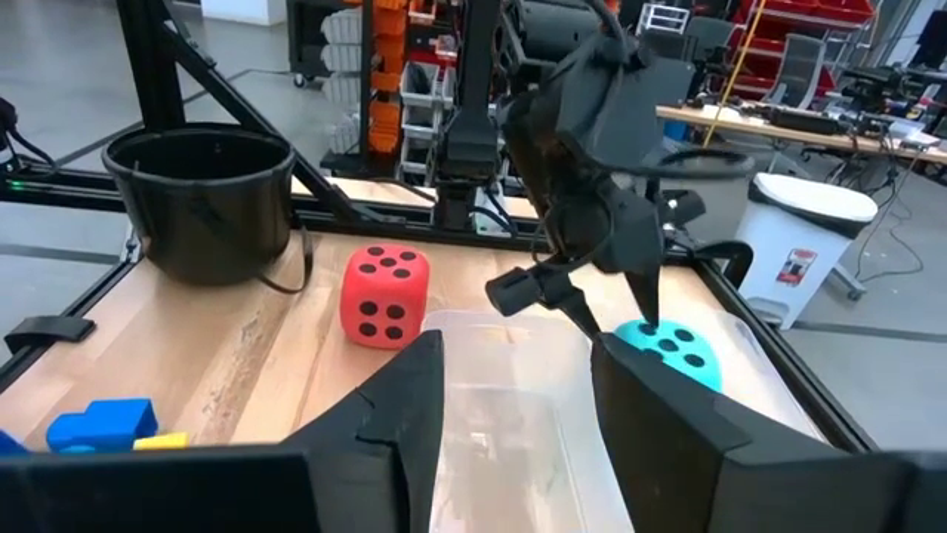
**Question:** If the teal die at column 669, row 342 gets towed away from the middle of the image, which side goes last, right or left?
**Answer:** left

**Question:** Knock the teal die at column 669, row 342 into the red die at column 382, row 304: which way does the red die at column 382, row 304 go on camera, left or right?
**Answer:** left

